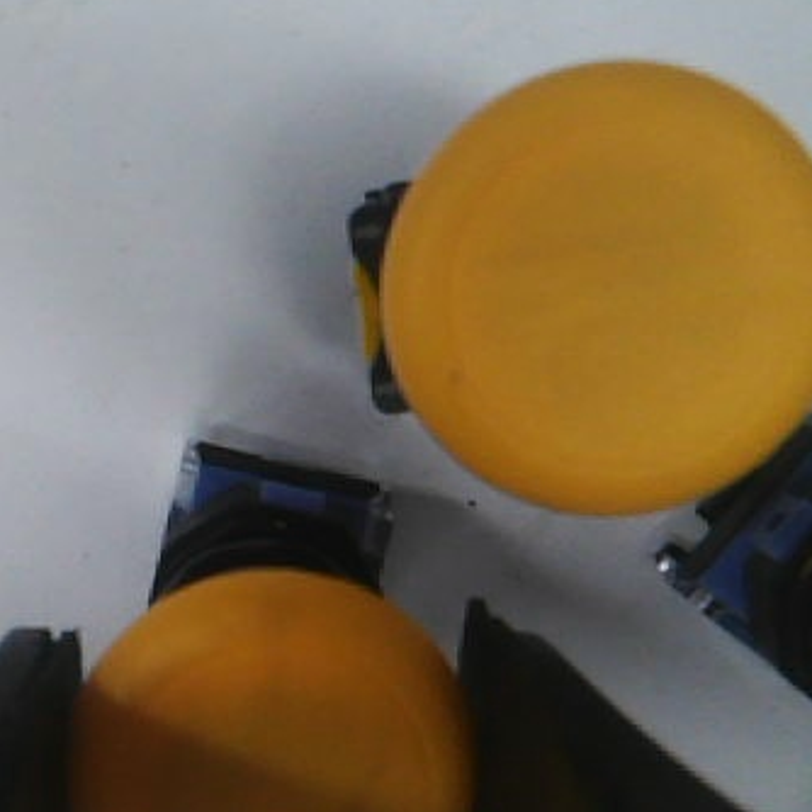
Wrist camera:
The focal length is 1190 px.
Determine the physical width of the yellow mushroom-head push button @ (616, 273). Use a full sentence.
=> The true width of the yellow mushroom-head push button @ (616, 273) is 3.8 cm.
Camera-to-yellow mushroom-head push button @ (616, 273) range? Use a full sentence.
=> The range from the camera to the yellow mushroom-head push button @ (616, 273) is 9.9 cm.
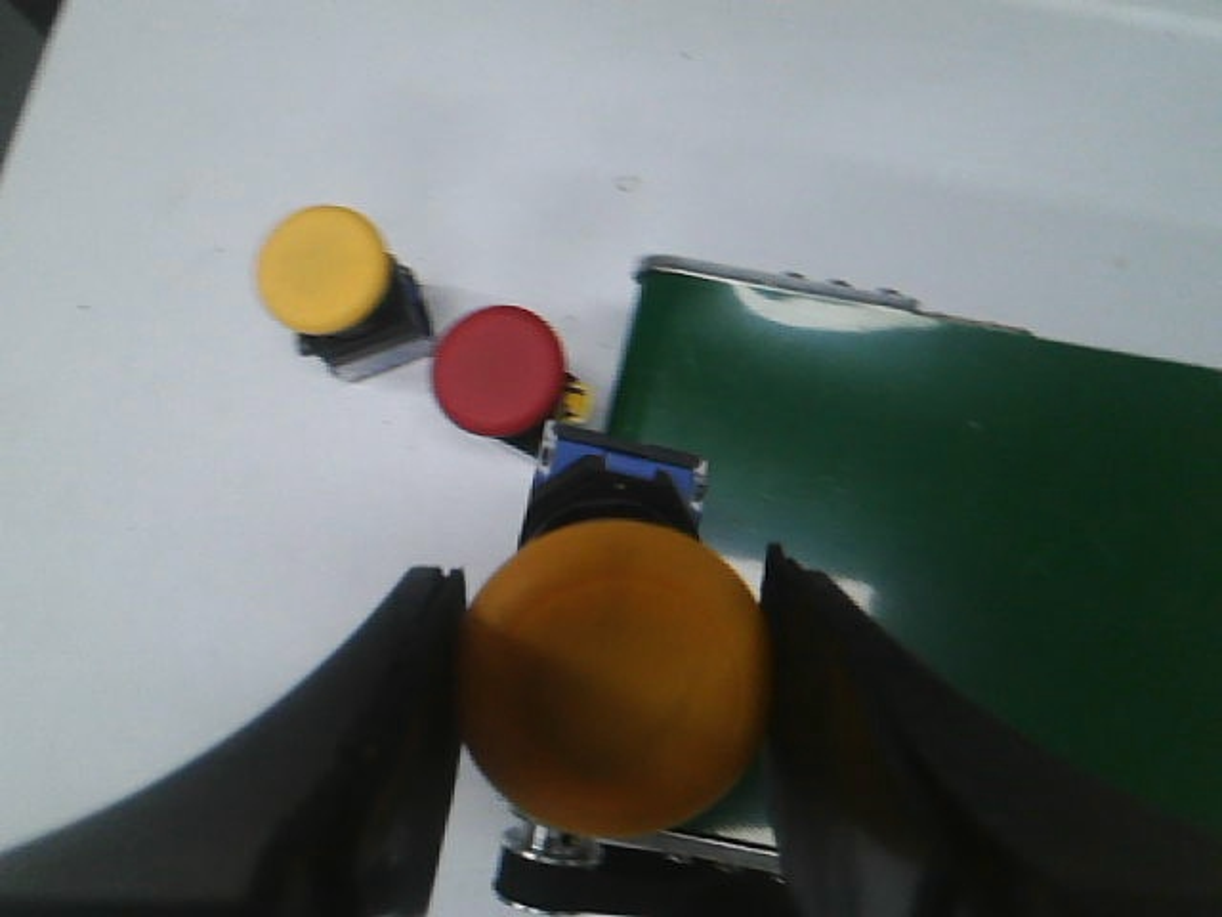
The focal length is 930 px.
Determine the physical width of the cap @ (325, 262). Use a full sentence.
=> The true width of the cap @ (325, 262) is 3.8 cm.
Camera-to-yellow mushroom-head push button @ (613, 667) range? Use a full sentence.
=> The range from the camera to the yellow mushroom-head push button @ (613, 667) is 10.8 cm.
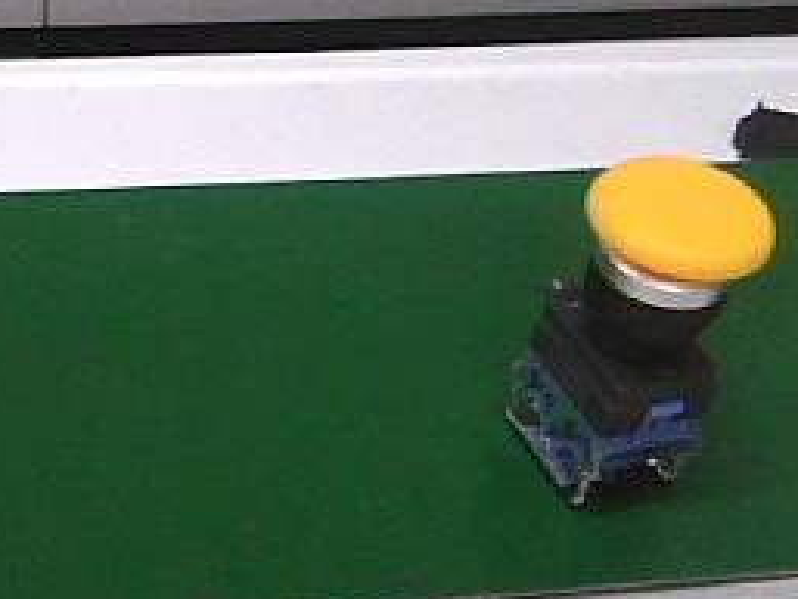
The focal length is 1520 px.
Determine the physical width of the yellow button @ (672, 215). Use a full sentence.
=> The true width of the yellow button @ (672, 215) is 3.8 cm.
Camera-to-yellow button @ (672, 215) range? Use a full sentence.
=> The range from the camera to the yellow button @ (672, 215) is 31.6 cm.
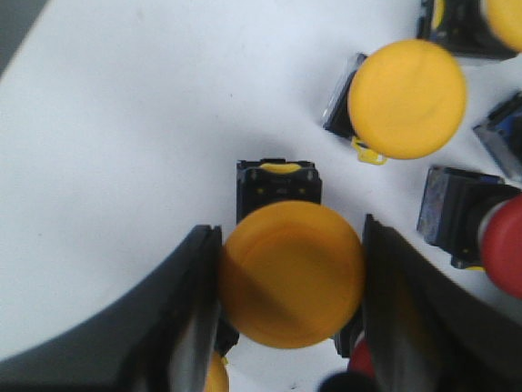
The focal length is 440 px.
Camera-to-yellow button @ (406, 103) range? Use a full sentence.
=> The range from the camera to the yellow button @ (406, 103) is 14.4 cm.
